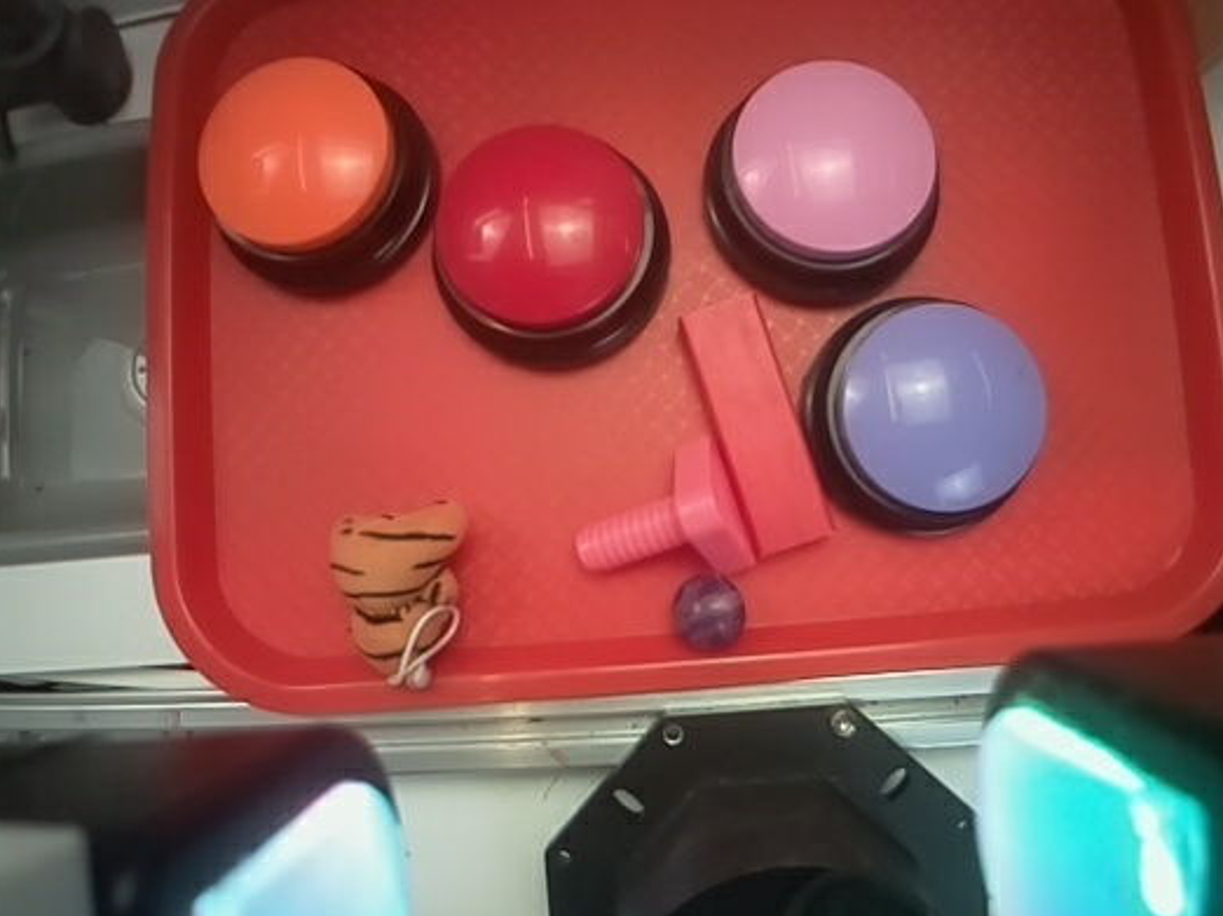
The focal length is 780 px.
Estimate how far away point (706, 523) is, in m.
0.244
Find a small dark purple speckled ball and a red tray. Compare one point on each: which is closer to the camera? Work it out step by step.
Small dark purple speckled ball: at (708, 610), depth ≈ 26.3 cm
Red tray: at (1160, 277), depth ≈ 29.5 cm
Comparison: 26.3 < 29.5
Answer: small dark purple speckled ball
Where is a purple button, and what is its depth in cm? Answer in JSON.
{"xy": [938, 411], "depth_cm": 25.4}
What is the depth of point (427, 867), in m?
0.275
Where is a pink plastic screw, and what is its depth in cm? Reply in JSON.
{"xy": [694, 518], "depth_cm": 24.4}
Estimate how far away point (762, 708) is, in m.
0.267
